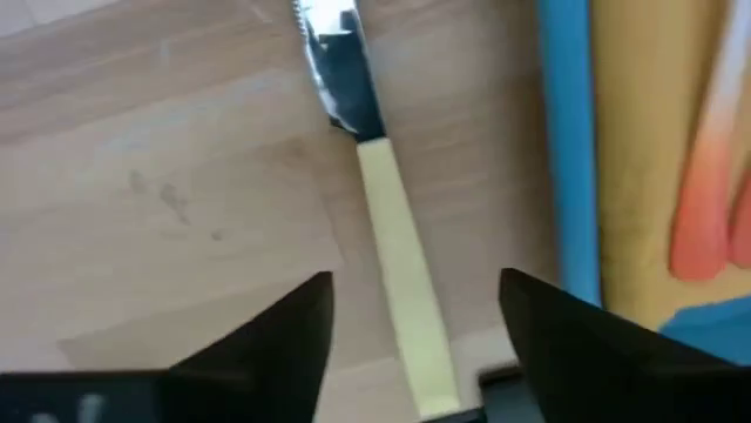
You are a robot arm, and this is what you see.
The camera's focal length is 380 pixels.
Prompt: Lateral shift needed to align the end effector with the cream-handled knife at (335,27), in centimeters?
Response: 2.2 cm to the left

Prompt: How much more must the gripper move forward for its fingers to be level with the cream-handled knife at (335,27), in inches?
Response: ~0.8 in

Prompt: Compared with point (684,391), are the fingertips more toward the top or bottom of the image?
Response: top

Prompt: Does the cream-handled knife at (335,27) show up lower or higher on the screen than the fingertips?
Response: higher

